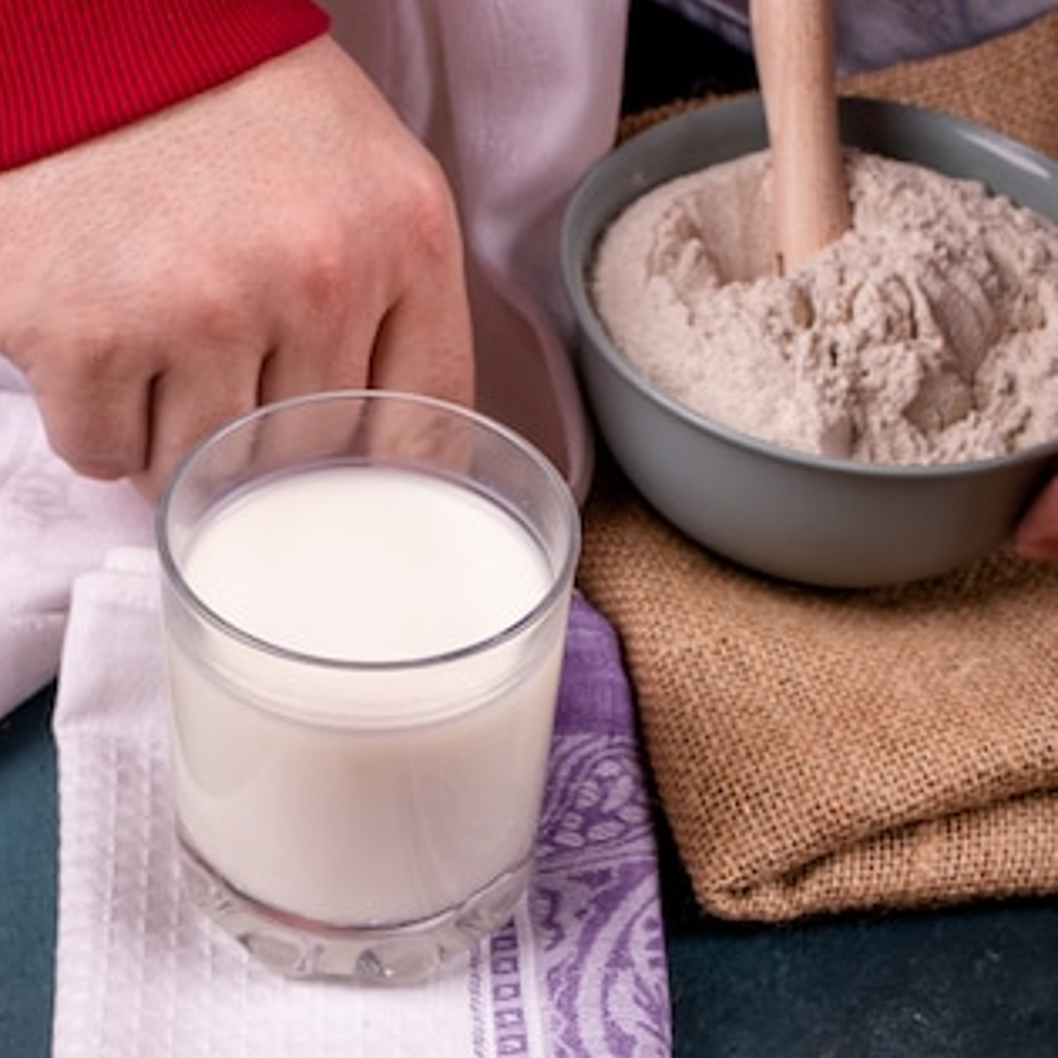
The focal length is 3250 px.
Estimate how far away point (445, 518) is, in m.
0.657
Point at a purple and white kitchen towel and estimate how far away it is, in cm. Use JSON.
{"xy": [408, 1046], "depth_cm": 65.9}
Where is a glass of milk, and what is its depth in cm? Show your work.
Position in the image: (361, 676)
Endpoints: (354, 972), (374, 394)
Apparent span = sqrt((374 - 354)**2 + (972 - 394)**2) = 578 px
True span ~ 11.5 cm
Depth = focal length * true span / apparent span = 3250 * 11.5 / 578 = 64.7 cm
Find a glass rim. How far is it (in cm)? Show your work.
Position in the image: (374, 398)
Endpoints: (156, 522), (579, 532)
Apparent span = sqrt((579 - 156)**2 + (532 - 522)**2) = 423 px
True span ~ 8.2 cm
Depth = focal length * true span / apparent span = 3250 * 8.2 / 423 = 63.0 cm
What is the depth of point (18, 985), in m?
0.688
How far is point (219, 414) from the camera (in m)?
0.665
